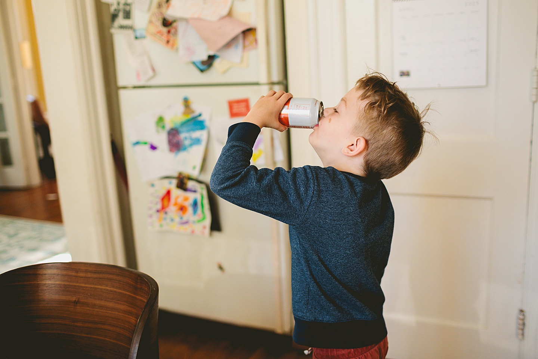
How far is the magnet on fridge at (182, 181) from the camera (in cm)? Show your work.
Opposite edges: (182, 172), (182, 190)
Physical size ≈ 8.0 cm
Size in pixels = 190 − 172 = 18 px
Focal length ≈ 420 px
Depth = focal length × physical size ÷ size in pixels = 420 × 8.0 ÷ 18 = 186.7 cm
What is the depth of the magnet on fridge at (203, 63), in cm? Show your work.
Opposite edges: (194, 65), (218, 56)
Physical size ≈ 10.7 cm
Size in pixels = √((218 − 194)² + (65 − 56)²) = 26 px
Depth = focal length × physical size ÷ size in pixels = 420 × 10.7 ÷ 26 = 172.8 cm
